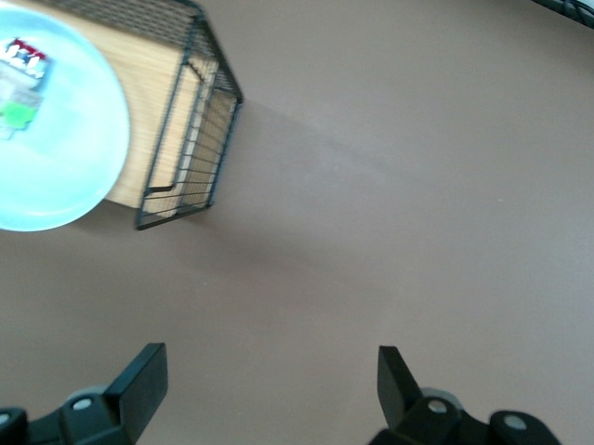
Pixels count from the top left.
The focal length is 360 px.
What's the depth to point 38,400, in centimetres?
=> 52.4 centimetres
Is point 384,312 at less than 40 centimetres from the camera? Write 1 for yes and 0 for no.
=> 0
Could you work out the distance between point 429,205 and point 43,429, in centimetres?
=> 48.3 centimetres
